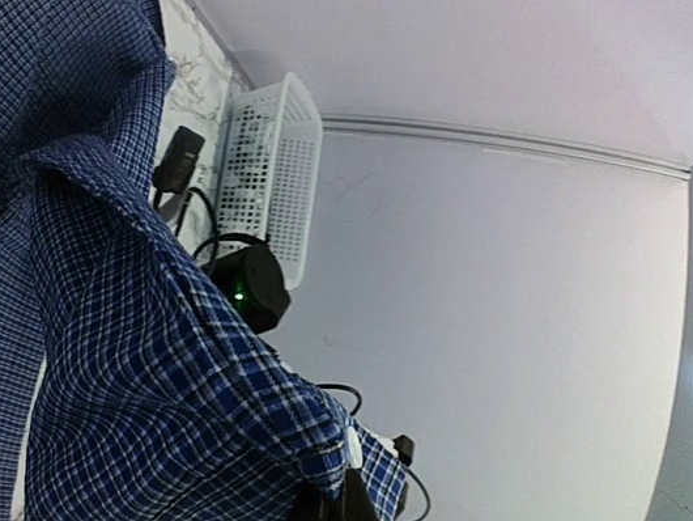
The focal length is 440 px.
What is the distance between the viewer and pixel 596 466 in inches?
29.54

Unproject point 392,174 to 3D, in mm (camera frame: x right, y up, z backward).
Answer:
(96, 176, -894)

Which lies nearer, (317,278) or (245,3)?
(245,3)

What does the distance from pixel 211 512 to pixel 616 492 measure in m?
0.980

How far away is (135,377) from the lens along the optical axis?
0.105 metres

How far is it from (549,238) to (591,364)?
0.270 m

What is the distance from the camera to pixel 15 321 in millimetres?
302

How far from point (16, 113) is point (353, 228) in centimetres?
68.3

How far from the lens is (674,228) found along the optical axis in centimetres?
78.7

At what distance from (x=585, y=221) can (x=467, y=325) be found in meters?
0.331

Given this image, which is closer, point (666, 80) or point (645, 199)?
point (666, 80)

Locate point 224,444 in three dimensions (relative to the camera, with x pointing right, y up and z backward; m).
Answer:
(-0.029, -0.043, -0.095)

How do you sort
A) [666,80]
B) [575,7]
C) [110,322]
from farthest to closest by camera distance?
1. [666,80]
2. [575,7]
3. [110,322]

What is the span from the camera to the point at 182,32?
50.8cm

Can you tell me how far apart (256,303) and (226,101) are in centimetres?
45.6

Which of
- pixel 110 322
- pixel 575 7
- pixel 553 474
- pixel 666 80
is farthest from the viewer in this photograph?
pixel 553 474

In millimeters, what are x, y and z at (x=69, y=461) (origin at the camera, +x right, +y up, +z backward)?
(-78, -58, -100)

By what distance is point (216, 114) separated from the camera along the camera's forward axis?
647mm

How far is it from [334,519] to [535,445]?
0.865m

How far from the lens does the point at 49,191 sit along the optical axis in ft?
0.611

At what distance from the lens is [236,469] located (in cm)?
9.7

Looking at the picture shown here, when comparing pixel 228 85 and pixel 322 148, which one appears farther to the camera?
pixel 322 148

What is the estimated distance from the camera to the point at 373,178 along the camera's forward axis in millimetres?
899
